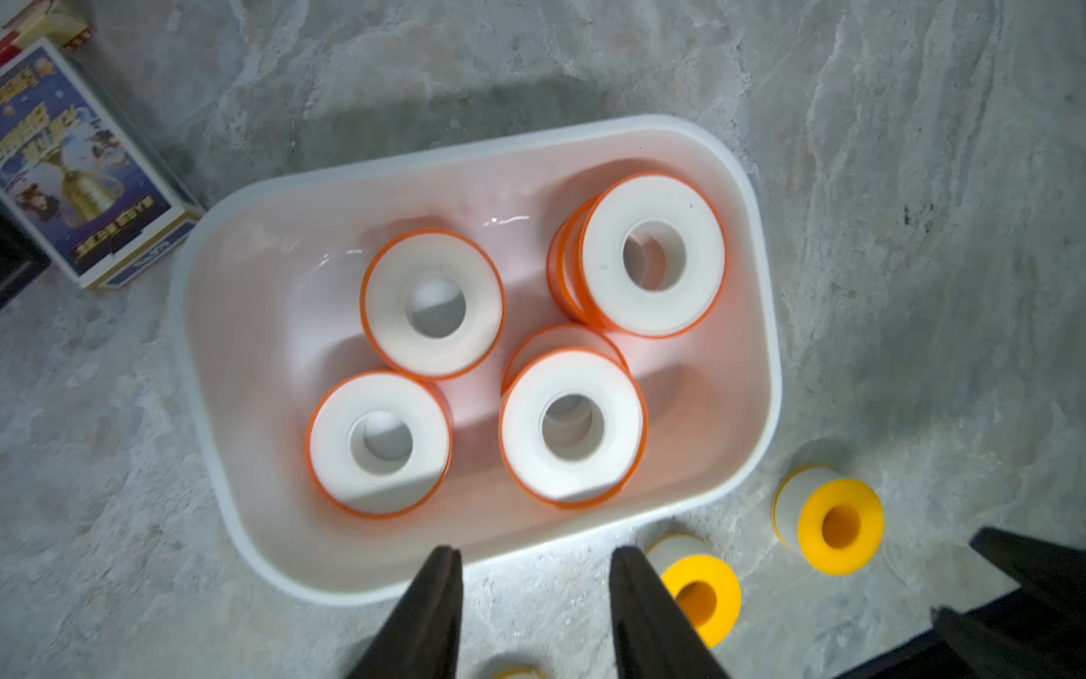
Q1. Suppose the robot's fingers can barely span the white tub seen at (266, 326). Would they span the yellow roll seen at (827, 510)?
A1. Yes.

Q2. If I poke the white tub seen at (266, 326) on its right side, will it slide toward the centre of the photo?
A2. No.

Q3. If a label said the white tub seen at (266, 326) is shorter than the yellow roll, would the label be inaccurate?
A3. Yes.

